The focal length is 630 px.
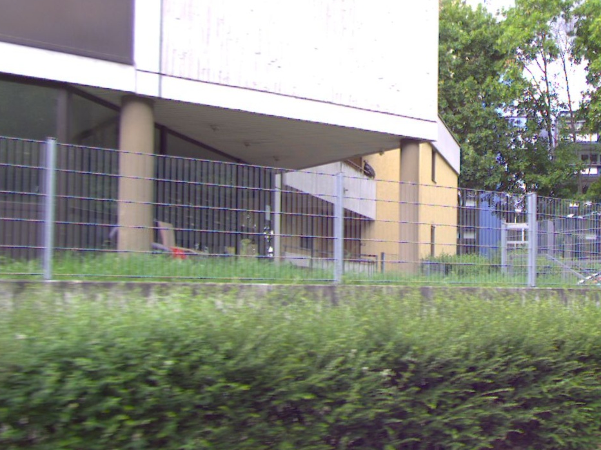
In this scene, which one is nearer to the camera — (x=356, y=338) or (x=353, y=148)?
(x=356, y=338)

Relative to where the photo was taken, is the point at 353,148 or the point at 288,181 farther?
the point at 288,181

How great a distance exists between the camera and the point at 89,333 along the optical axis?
3.51 metres

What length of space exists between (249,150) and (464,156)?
2253 cm

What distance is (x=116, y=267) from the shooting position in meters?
6.35

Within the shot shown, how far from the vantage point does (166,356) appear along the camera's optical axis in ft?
11.7

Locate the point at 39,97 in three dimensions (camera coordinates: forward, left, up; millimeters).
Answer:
(9407, 3391, 1606)

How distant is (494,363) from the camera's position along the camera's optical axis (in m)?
4.17

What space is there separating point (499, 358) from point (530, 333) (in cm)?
33

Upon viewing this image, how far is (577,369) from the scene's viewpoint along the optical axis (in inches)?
179

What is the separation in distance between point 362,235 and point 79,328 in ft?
60.0

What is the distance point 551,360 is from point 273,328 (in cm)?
214

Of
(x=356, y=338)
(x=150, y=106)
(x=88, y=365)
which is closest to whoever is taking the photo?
(x=88, y=365)

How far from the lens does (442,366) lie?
415 cm

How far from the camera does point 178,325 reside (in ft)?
12.2

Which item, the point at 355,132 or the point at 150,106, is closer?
the point at 150,106

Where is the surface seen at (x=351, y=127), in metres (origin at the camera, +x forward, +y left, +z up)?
(9.94, -0.81, 1.45)

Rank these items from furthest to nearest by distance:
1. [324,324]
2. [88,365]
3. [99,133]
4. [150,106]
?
[99,133] > [150,106] > [324,324] > [88,365]

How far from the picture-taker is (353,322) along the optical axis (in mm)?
4050

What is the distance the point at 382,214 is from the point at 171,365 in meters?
18.0

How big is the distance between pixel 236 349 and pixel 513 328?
6.65ft

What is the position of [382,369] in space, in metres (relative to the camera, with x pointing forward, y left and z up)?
(4.05, -0.53, -0.90)

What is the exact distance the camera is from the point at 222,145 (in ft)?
39.2
